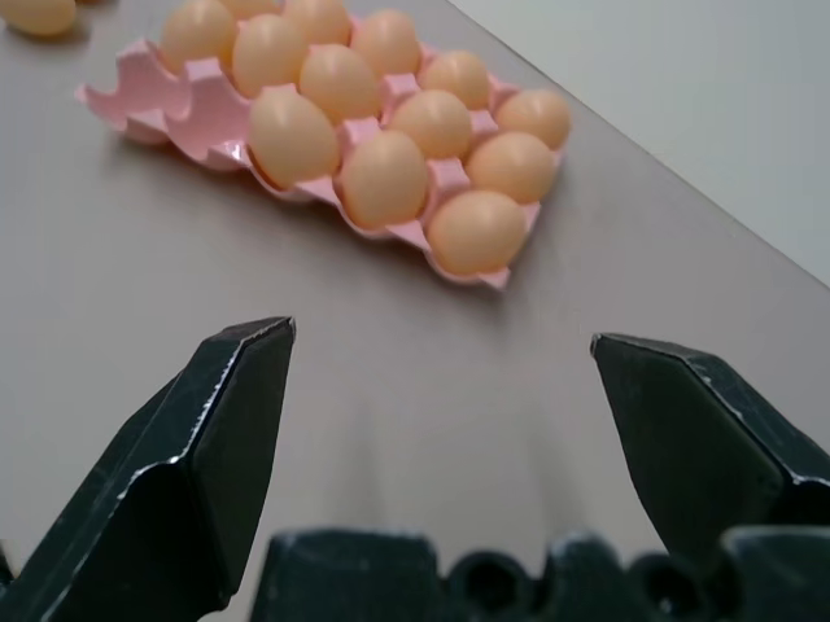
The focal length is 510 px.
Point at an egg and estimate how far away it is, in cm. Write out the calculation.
Pixel: (298, 158)
Endpoints: (275, 89), (305, 180)
Size in the image = sqrt((305 - 275)**2 + (180 - 89)**2) = 96 px
Physical size ~ 4.4 cm
Depth = focal length * physical size / size in the image = 510 * 4.4 / 96 = 23.4 cm
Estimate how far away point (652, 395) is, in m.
0.08
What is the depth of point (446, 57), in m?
0.29
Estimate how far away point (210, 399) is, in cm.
6.4
